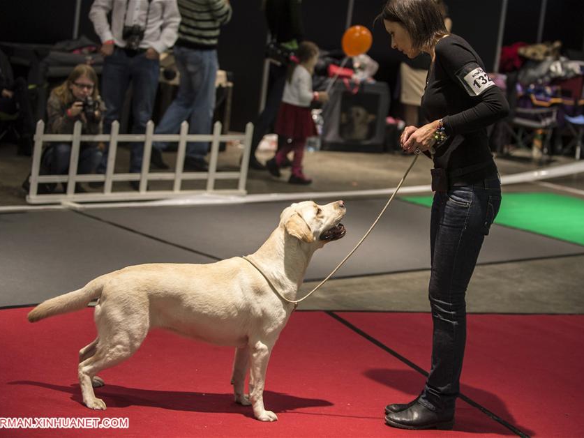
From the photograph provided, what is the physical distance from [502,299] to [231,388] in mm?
2812

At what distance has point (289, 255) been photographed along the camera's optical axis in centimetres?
373

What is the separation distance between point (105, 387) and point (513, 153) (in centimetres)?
1164

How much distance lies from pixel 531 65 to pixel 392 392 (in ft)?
36.2

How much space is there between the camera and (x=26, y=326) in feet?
15.0

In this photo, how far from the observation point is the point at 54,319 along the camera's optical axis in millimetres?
4758

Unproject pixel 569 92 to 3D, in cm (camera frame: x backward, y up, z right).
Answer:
(-1427, 203, 445)

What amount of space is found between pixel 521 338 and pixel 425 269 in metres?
1.51

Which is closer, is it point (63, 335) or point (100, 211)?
point (63, 335)

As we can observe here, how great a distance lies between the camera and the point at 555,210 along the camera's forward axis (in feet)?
32.7

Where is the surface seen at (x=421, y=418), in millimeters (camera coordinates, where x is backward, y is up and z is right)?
(-3816, -857, 556)

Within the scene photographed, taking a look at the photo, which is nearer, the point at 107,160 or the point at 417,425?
the point at 417,425

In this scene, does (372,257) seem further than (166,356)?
Yes

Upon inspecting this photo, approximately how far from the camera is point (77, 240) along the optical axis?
647 cm

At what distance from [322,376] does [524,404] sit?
0.99 metres

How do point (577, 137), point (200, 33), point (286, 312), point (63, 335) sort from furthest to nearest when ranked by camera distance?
point (577, 137)
point (200, 33)
point (63, 335)
point (286, 312)

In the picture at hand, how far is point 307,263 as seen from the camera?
12.6 ft

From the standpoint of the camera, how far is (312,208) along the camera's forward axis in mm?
3737

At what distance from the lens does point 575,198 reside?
10.9 m

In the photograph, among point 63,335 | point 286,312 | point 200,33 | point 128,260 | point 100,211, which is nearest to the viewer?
point 286,312

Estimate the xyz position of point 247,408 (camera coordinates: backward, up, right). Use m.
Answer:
(-3.82, -0.81, -0.19)

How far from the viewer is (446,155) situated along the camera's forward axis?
3.67 m

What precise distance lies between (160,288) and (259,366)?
1.73 feet
